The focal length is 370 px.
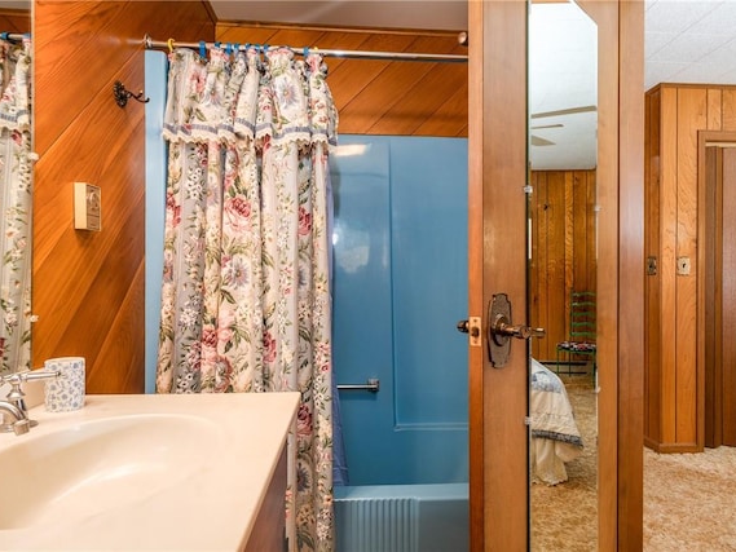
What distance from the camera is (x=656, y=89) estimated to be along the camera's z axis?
7.93 feet

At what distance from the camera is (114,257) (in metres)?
1.23

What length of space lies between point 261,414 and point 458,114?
1.75m

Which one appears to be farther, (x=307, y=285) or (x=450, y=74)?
(x=450, y=74)

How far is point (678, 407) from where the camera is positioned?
2.38m

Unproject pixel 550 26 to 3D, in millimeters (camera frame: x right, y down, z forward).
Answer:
(482, -658, 961)

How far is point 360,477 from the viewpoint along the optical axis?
1864 millimetres

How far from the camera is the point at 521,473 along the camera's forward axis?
2.87 ft

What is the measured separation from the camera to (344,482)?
154 centimetres

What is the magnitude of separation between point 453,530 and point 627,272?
43.5 inches

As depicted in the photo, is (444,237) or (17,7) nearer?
(17,7)

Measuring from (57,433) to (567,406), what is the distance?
3.88ft

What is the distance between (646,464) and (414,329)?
5.99 ft

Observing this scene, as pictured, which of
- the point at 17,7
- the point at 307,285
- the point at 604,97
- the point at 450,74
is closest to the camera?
the point at 17,7

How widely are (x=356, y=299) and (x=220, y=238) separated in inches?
30.3

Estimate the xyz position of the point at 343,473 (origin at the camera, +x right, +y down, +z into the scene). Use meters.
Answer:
(-0.10, 0.83, 1.56)

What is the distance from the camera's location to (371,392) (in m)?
1.88

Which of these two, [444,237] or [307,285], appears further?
[444,237]

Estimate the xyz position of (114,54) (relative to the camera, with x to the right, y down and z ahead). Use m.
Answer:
(-0.81, -0.71, 1.21)

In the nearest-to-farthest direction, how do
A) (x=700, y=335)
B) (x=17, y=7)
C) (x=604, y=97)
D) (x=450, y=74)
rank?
(x=17, y=7) < (x=604, y=97) < (x=450, y=74) < (x=700, y=335)

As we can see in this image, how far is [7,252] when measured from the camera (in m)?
0.83

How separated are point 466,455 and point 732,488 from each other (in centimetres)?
166

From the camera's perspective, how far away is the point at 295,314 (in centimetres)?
135
